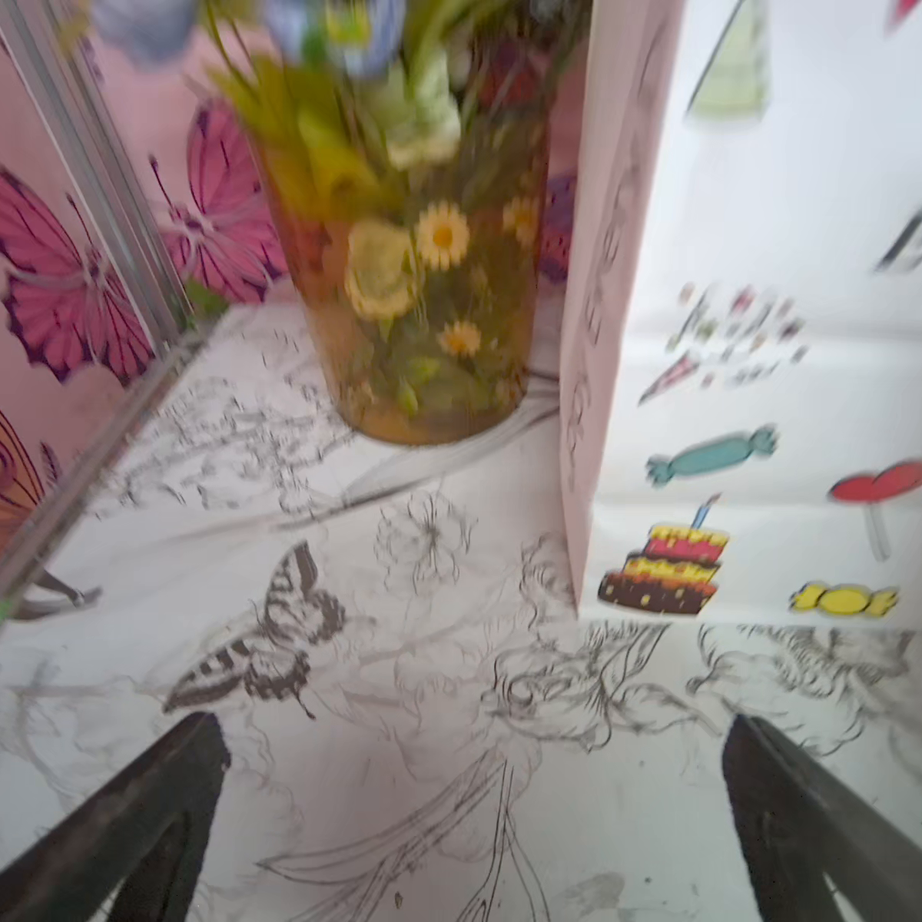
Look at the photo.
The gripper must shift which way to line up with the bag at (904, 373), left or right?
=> Right for the bag at (904, 373).
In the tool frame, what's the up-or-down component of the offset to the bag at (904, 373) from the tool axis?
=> About 41 mm up.
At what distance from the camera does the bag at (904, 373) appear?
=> Roughly 145 mm.
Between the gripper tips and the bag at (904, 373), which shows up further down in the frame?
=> The gripper tips are further down in the frame.
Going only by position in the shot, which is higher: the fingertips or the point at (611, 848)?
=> In the shot, the fingertips appear higher than the point at (611, 848).
